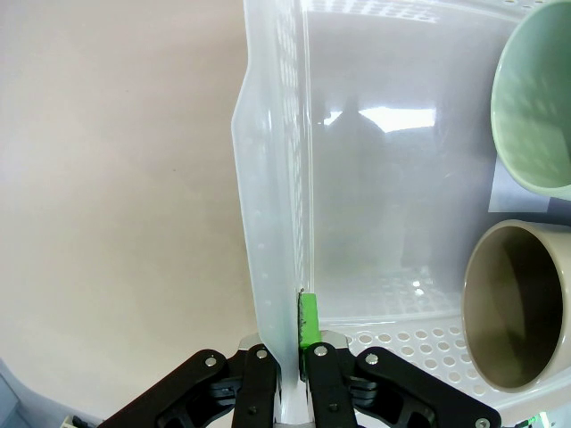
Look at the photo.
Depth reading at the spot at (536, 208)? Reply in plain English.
That's 16.4 centimeters.
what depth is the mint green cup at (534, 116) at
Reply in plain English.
The camera is 13.7 centimeters from the mint green cup at (534, 116).
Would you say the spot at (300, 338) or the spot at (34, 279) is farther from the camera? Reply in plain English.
The spot at (34, 279) sits farther back.
